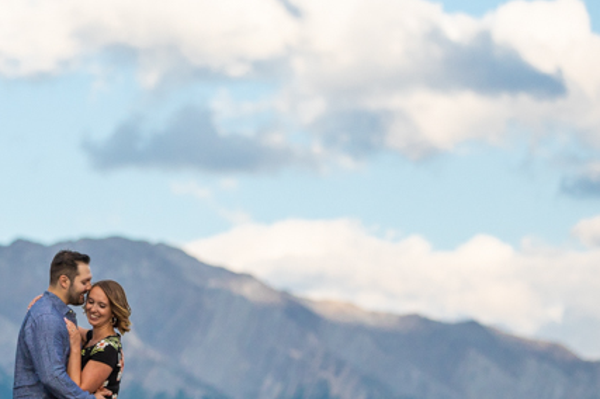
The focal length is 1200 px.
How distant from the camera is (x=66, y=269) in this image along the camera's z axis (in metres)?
16.4

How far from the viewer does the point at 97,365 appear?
53.8 ft

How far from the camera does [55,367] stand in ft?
52.3

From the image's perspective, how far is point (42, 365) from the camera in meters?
15.9

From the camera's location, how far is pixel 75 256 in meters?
16.5

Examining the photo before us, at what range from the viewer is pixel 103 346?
16.4m

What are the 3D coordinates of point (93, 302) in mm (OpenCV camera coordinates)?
(-2842, 1430, 16367)

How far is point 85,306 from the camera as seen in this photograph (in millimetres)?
16540

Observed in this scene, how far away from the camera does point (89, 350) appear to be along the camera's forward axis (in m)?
16.5

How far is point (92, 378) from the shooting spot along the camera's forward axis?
1639cm
